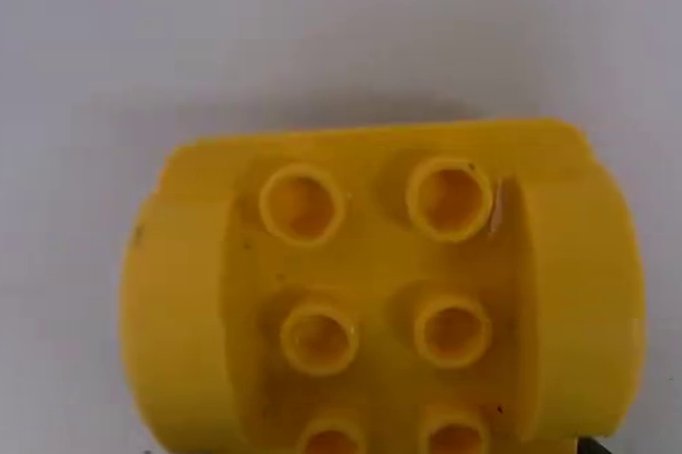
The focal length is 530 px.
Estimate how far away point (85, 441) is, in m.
0.109
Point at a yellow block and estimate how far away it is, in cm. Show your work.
Location: (381, 261)
Edges: (124, 357), (642, 357)
Size in pixels = 642 - 124 = 518 px
Real size ≈ 5.8 cm
Distance = focal length × real size / size in pixels = 530 × 5.8 / 518 = 5.9 cm
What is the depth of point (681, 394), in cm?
9.1
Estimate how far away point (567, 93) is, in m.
0.076
